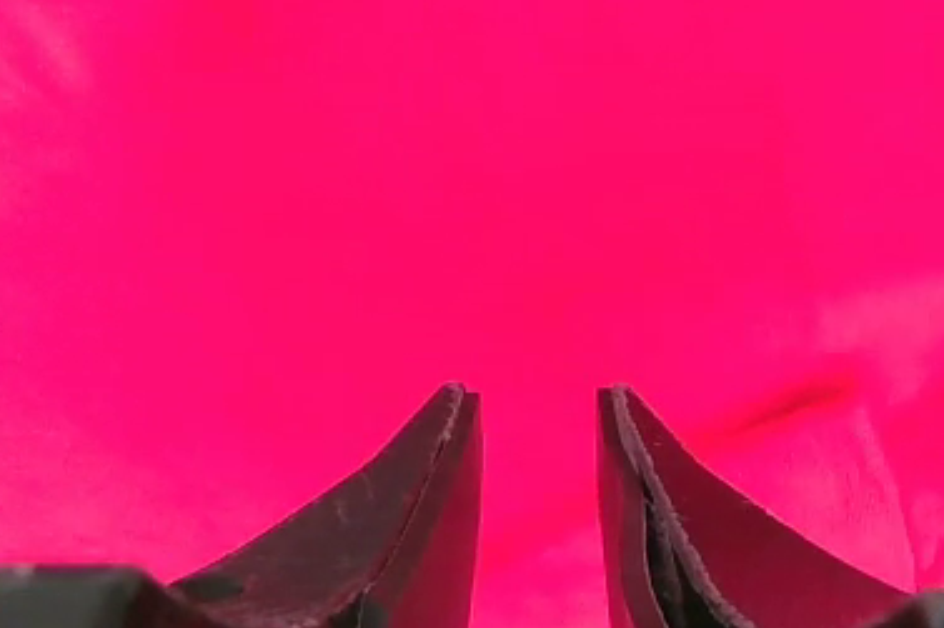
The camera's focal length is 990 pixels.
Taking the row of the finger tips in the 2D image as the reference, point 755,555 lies below it.
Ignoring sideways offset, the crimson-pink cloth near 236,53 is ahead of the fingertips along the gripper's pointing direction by 4.5 cm.
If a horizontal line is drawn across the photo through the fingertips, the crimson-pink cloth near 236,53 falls above it.
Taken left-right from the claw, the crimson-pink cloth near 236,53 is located 4.7 cm to the left.
